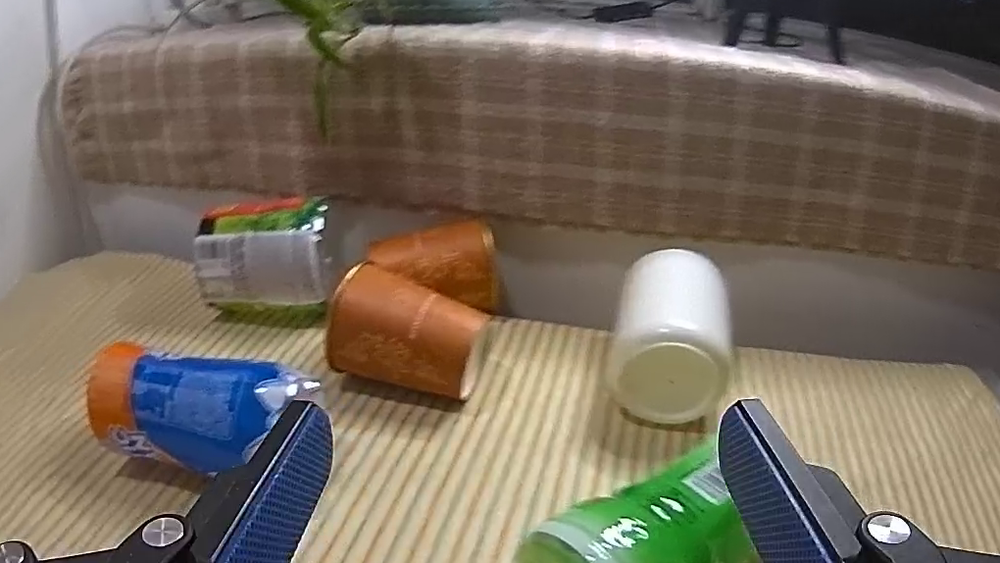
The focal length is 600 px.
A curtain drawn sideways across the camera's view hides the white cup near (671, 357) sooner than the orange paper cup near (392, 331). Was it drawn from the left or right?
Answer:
right
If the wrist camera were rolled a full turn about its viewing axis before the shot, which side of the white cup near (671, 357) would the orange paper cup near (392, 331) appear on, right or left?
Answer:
left
